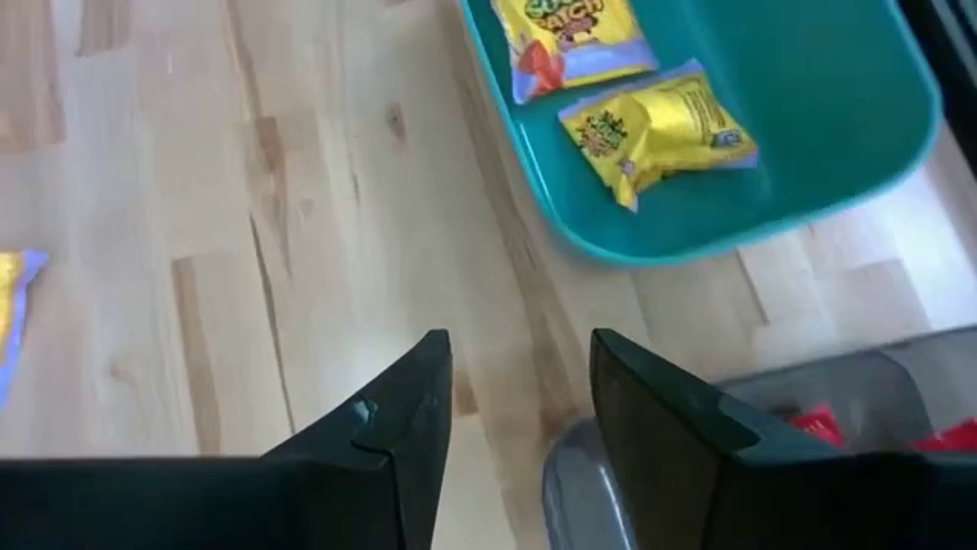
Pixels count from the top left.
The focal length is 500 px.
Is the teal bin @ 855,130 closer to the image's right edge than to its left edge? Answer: yes
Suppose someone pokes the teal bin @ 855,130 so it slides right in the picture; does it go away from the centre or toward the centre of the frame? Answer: away from the centre
